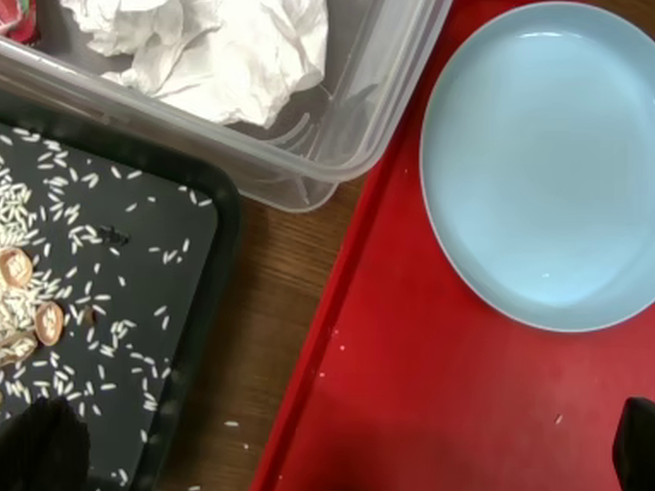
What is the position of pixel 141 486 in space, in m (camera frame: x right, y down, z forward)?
(-0.087, 0.114, 0.267)

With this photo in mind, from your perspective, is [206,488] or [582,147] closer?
[206,488]

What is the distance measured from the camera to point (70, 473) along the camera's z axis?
0.308 ft

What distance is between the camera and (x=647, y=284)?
0.32 meters

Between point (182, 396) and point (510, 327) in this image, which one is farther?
point (510, 327)

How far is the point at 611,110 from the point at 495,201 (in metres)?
0.10

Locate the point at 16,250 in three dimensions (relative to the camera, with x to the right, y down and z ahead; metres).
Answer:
(-0.145, 0.002, 0.264)

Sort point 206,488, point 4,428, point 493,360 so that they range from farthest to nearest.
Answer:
1. point 493,360
2. point 206,488
3. point 4,428

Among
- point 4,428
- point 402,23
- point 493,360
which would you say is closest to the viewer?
point 4,428

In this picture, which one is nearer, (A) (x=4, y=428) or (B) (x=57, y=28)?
(A) (x=4, y=428)

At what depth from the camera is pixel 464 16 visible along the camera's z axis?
1.014 ft

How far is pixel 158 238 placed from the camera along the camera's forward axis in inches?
10.91

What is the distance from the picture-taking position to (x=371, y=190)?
29.1 centimetres

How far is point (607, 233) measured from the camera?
325 millimetres

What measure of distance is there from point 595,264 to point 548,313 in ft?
0.15

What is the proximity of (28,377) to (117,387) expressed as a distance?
0.04m

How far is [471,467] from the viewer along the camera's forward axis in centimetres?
31.1

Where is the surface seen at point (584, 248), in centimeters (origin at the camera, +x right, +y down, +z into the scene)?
(15.2, 0.2, 32.2)

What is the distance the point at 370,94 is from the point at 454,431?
0.638ft

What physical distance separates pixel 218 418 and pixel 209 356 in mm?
31

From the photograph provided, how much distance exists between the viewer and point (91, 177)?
27.1cm

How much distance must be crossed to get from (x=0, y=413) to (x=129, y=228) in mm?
102

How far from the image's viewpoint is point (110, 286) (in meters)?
0.27
